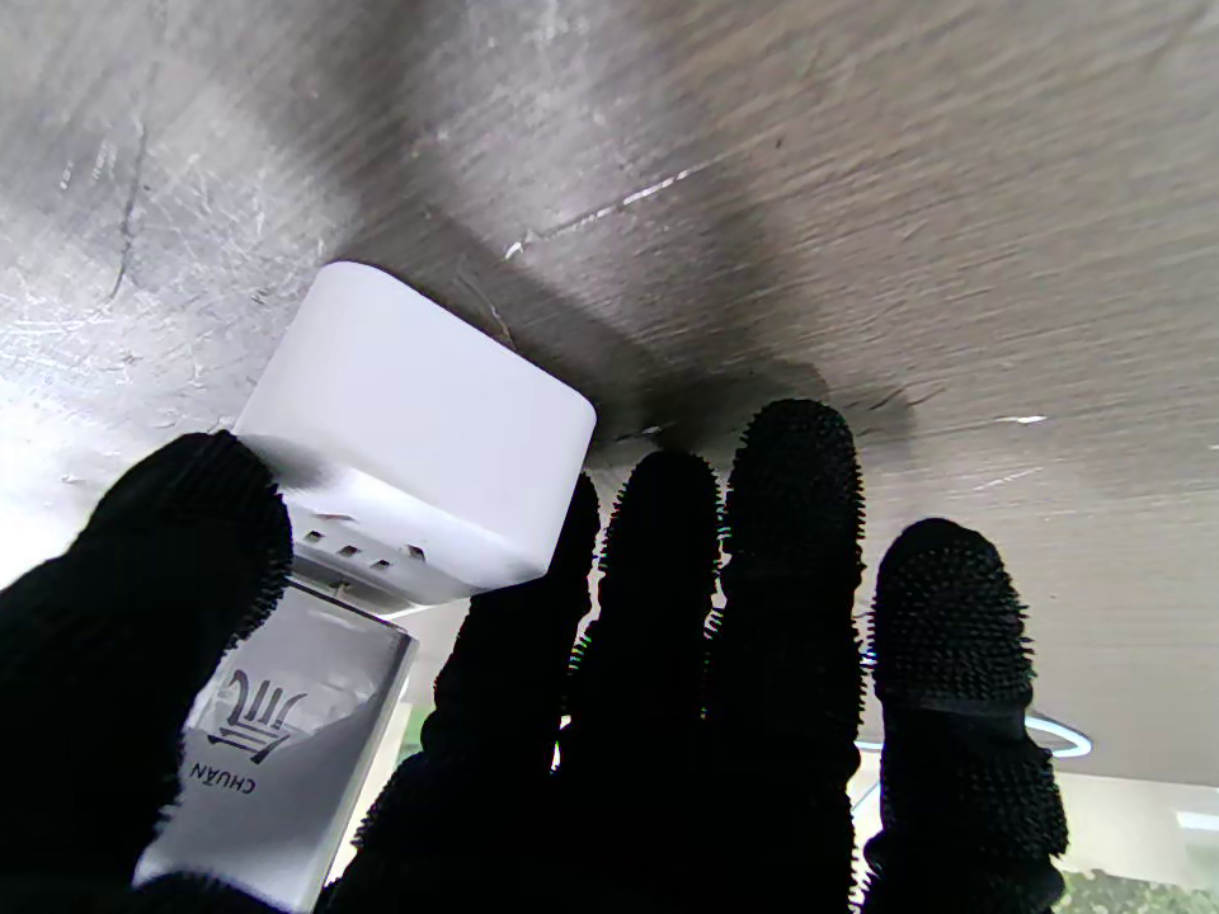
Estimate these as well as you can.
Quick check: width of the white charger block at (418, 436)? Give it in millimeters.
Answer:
roughly 41 millimeters
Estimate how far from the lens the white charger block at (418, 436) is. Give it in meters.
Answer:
I'd say 0.09 meters.
